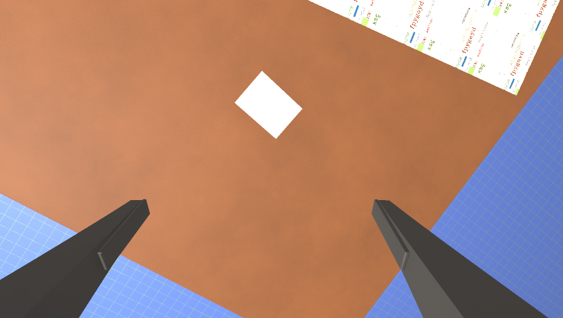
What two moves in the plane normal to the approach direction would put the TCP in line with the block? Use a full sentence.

The gripper is lined up with the block once it moves 0.0 centimetres to the right and 2.3 centimetres up.

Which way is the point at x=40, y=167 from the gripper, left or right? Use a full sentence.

To bring the tool in line with the point at x=40, y=167, nudge it left.

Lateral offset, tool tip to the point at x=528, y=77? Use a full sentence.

The left/right displacement of the point at x=528, y=77 relative to the tool tip is 22.3 centimetres to the right.

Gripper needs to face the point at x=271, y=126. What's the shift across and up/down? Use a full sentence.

Lining the jaws up with the point at x=271, y=126 requires a translation of 0.2 centimetres to the right and 0.9 centimetres up.

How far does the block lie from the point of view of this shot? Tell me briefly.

Measured from the camera, the block is 17.3 centimetres away.

